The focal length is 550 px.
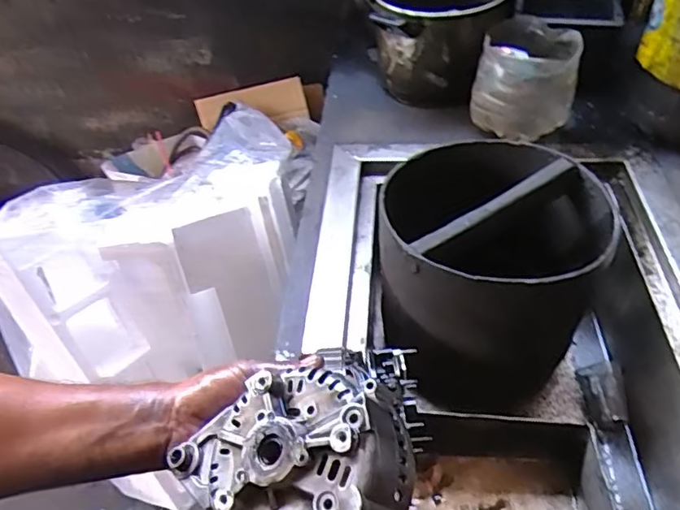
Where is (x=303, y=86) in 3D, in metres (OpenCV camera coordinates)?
(-0.101, -0.471, 1.541)

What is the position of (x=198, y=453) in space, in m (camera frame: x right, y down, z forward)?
(-0.107, 0.151, 0.420)

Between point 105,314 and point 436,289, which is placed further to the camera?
point 105,314

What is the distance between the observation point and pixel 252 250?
1.126 metres

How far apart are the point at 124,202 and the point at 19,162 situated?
797mm

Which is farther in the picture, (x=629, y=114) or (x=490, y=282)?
(x=629, y=114)

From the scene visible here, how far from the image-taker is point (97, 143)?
5.765ft

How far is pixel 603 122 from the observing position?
1.007m

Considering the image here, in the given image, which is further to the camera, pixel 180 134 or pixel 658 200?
pixel 180 134

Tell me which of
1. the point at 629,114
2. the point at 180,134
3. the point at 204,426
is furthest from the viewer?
the point at 180,134

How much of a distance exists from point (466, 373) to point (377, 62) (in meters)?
0.694

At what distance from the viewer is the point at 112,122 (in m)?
1.716

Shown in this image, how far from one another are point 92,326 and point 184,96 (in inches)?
30.39

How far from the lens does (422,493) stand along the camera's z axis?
753mm

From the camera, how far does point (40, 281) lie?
1159 millimetres

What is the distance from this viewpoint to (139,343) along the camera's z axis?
1181mm

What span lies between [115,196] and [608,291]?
999 mm

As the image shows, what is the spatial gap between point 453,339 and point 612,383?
282mm

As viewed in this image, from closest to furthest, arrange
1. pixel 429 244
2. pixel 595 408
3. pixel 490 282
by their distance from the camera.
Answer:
1. pixel 490 282
2. pixel 429 244
3. pixel 595 408

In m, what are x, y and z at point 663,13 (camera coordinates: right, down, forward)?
(0.479, -0.358, 0.818)

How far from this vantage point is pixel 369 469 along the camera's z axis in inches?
13.26

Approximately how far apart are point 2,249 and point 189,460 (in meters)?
0.905

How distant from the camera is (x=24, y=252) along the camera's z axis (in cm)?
112.6
